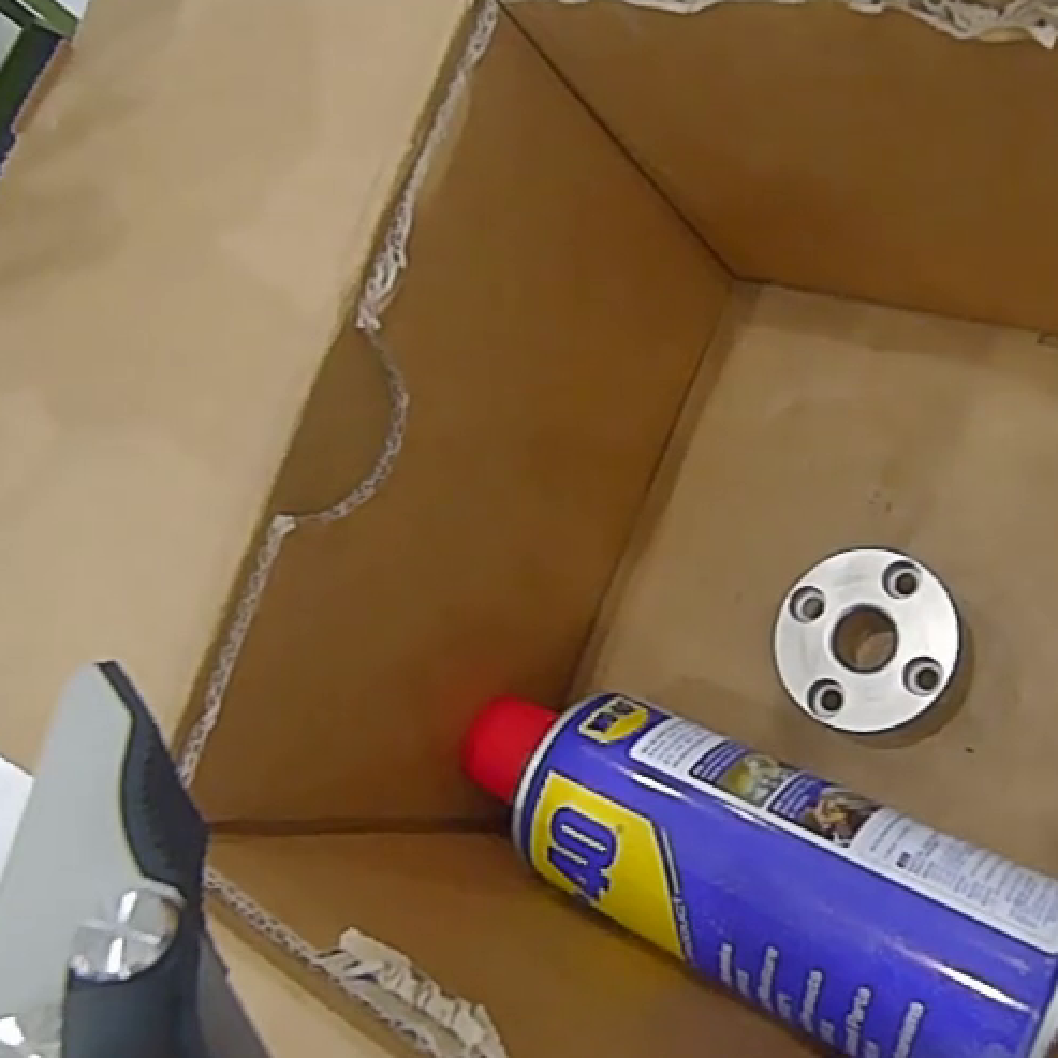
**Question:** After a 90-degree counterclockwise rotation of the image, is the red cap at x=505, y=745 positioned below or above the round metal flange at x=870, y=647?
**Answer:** below

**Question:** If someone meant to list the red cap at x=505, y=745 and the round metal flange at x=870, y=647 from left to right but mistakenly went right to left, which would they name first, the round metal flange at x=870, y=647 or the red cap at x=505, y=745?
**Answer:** the round metal flange

